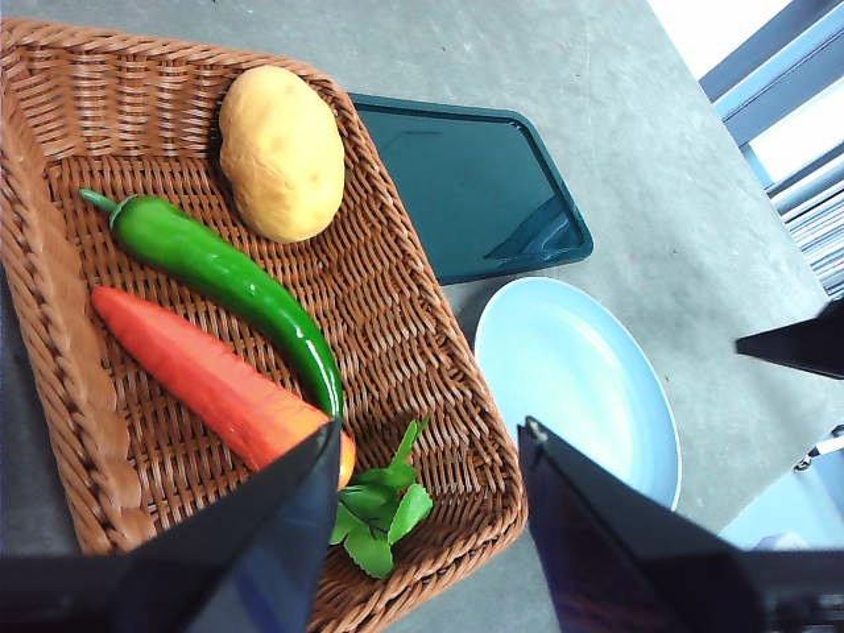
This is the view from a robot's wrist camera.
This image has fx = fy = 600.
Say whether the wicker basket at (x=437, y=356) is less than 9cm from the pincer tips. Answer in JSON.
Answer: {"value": false}
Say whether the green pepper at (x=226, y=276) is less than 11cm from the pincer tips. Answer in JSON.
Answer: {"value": false}
